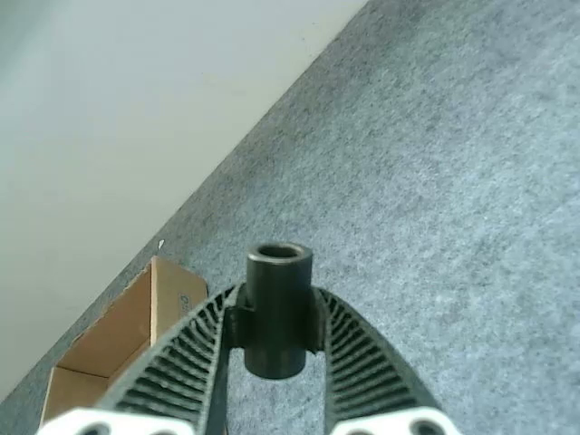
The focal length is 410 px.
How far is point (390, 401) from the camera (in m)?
0.08
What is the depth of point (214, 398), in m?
0.08
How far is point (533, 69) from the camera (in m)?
0.23
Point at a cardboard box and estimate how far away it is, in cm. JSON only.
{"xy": [166, 290], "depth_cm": 30.2}
